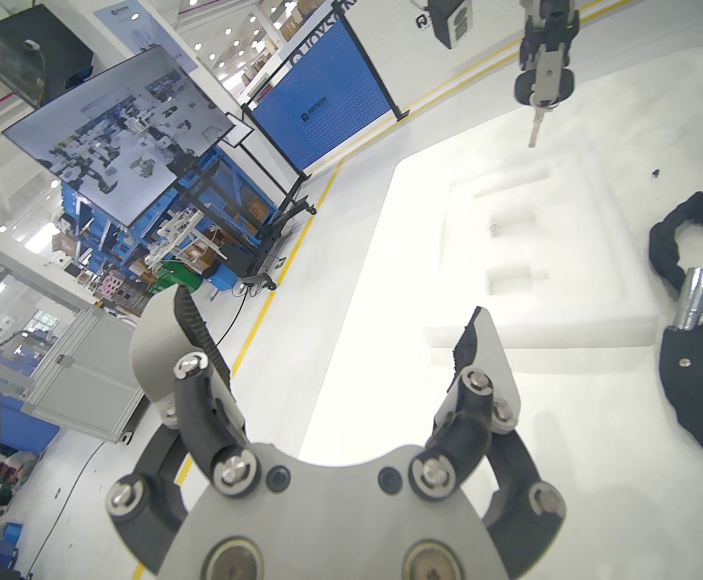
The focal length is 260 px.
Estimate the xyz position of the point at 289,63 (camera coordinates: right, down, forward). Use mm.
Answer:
(-495, -2451, 2673)

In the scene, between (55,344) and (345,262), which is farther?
(55,344)

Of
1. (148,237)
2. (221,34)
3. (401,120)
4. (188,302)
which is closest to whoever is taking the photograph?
(188,302)

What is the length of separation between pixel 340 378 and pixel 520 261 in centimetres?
27.1

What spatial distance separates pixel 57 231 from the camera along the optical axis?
13.083ft

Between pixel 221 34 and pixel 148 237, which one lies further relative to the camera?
pixel 148 237

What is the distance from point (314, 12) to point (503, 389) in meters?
3.422

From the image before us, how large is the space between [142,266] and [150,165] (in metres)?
3.250

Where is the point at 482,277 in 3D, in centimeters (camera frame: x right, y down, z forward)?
(17.1, -2.1, 30.4)

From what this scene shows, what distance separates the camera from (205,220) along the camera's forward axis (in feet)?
8.178

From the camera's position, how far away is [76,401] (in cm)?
214.1

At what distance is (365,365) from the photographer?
0.367 m

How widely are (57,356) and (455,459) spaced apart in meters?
3.197

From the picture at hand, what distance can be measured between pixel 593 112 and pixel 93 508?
3494 millimetres

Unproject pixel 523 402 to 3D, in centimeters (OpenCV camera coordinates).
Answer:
(17.1, 9.8, 23.3)

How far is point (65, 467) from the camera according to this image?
110.90 inches

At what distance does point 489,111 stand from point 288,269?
190.0cm

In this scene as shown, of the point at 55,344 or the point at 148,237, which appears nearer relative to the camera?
the point at 55,344

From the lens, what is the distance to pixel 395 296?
41.2cm

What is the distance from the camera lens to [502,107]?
1669 mm

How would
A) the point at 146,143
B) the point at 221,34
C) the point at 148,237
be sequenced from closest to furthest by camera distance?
the point at 146,143, the point at 221,34, the point at 148,237

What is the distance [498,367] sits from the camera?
0.094m

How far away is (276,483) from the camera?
2.39 inches
